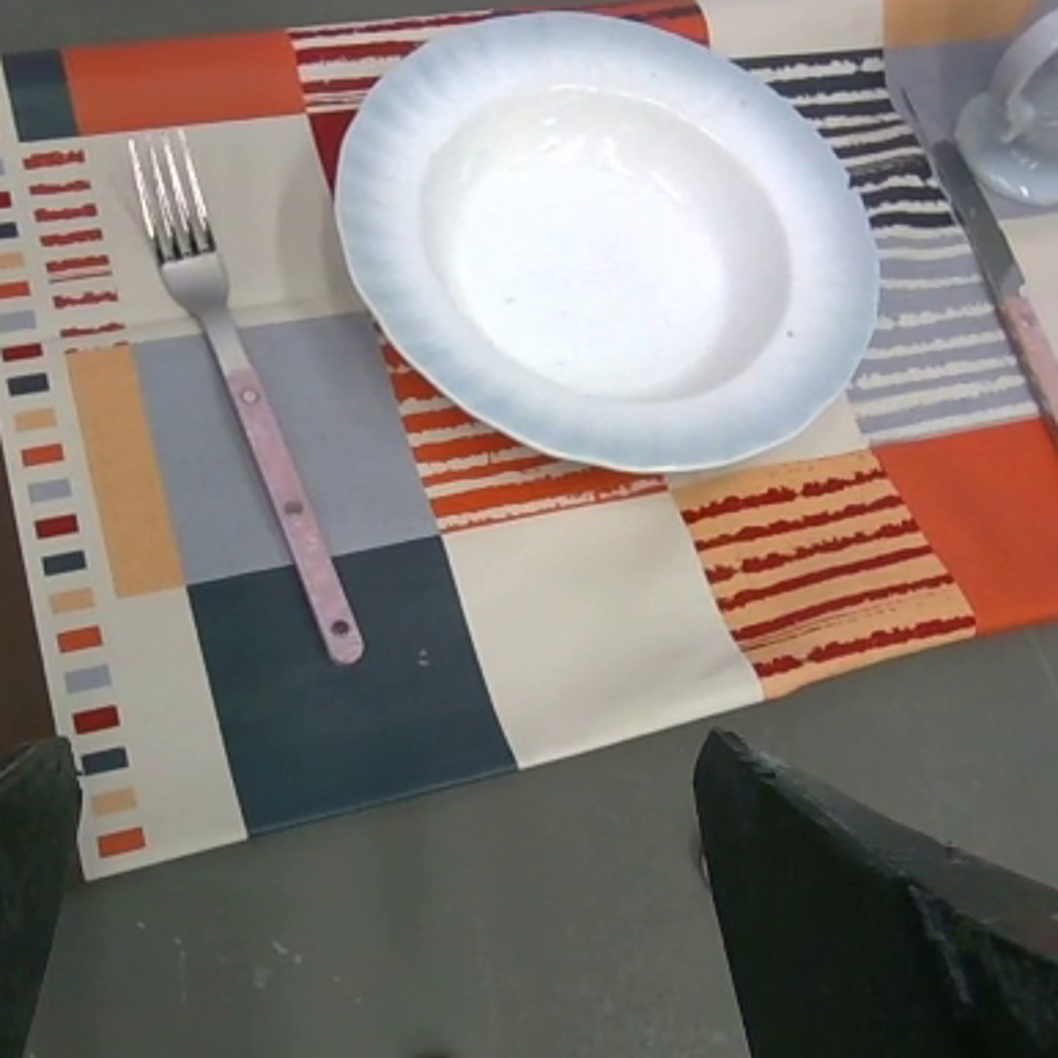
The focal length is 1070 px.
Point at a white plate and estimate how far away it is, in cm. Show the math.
Pixel: (601, 234)
Endpoints: (362, 106), (849, 376)
Apparent size = sqrt((849 - 362)**2 + (376 - 106)**2) = 557 px
True size ~ 20.6 cm
Distance = focal length * true size / apparent size = 1070 * 20.6 / 557 = 39.6 cm
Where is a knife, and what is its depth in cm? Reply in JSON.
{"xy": [1004, 280], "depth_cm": 46.4}
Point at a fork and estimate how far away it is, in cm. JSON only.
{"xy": [176, 215], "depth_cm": 41.4}
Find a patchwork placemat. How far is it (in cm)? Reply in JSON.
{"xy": [555, 609], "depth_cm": 38.2}
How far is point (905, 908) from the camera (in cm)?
8.9
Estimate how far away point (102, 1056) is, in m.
0.315
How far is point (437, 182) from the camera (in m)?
0.410
